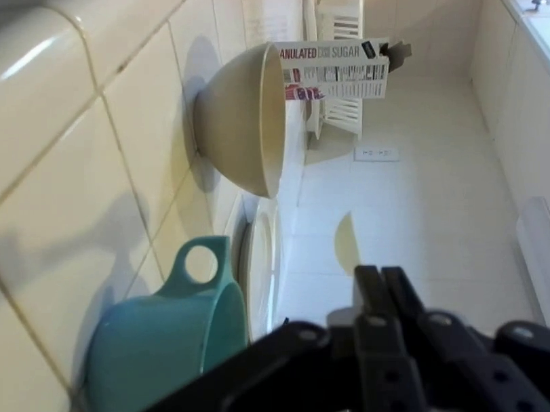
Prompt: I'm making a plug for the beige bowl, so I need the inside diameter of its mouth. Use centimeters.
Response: 11.7

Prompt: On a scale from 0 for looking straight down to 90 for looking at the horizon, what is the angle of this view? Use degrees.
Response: 81

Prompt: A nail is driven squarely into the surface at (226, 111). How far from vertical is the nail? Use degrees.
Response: 62

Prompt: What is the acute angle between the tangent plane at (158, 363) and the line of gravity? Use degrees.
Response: 13

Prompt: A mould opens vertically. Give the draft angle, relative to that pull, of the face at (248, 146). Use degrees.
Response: 20

